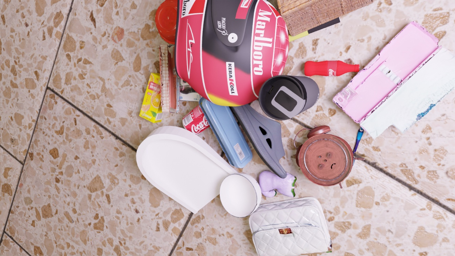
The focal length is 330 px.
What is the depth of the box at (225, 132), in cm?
84.2
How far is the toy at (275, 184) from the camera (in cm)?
84.3
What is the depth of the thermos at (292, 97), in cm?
69.2
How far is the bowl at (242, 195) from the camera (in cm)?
85.8
